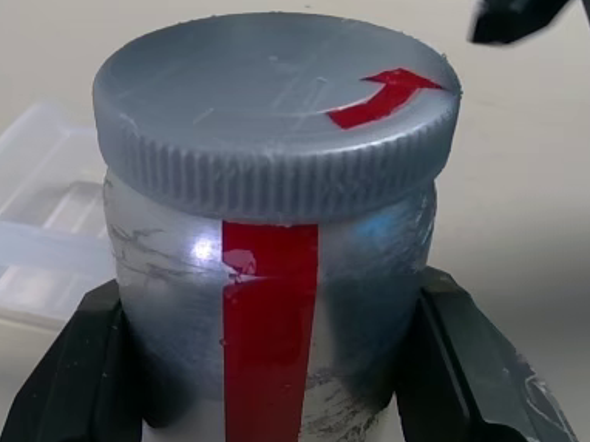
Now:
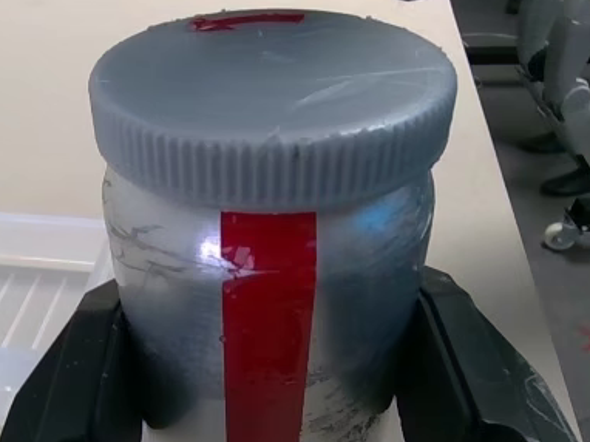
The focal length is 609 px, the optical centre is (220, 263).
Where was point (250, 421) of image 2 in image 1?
on the gripper
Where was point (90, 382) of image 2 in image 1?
on the gripper
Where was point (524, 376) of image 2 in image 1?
on the gripper
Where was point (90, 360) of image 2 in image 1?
on the gripper
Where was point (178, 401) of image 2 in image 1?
on the gripper
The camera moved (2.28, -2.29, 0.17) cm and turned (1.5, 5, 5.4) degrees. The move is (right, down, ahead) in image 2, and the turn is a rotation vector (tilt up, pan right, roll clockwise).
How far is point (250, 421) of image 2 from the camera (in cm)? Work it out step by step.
In image 1: it moves with the camera, so can't triangulate
Depth ≈ 9.6 cm
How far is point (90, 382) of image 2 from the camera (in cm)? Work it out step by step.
In image 1: it moves with the camera, so can't triangulate
Depth ≈ 8.7 cm
